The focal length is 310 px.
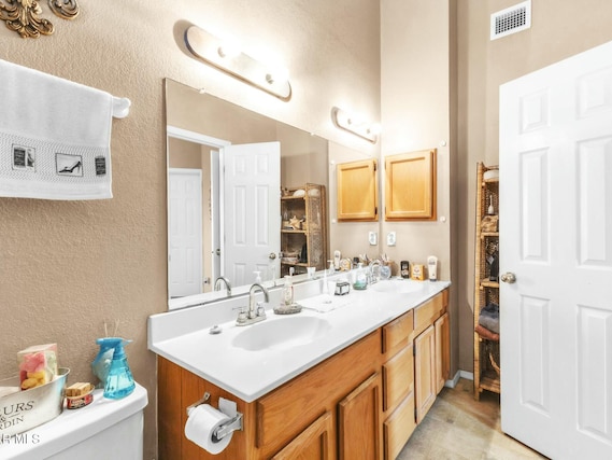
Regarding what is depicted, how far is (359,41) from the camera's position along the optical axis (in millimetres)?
2401

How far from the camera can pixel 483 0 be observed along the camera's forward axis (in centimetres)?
236

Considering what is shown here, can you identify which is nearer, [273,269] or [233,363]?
[233,363]

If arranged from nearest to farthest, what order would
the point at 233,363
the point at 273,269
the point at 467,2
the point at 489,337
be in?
the point at 233,363 → the point at 273,269 → the point at 489,337 → the point at 467,2

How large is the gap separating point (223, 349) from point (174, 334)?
0.24 meters

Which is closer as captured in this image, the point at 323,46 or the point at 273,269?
the point at 273,269

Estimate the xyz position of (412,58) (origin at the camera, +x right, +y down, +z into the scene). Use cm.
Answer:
(85, -137, 249)

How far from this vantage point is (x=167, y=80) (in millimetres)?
1214

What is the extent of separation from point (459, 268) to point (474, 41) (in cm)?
176

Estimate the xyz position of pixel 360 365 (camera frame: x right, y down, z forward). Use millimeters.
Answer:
(224, 552, 1271)

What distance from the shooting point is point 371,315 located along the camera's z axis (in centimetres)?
150

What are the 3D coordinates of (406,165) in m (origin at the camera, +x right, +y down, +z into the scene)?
(0.80, -0.52, 2.49)

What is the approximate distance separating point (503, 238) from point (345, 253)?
1.01 metres

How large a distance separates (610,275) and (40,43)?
2.34 m

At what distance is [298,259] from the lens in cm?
189

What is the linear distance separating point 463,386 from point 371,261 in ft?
3.82

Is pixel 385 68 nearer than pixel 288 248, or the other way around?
pixel 288 248

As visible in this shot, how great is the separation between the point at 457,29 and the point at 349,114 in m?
1.15

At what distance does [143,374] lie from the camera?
1153 millimetres

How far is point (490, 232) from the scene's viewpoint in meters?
2.11

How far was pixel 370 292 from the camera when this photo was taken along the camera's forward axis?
2.03 metres

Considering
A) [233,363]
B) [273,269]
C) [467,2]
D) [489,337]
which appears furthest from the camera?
[467,2]

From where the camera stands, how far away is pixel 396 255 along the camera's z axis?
2575mm
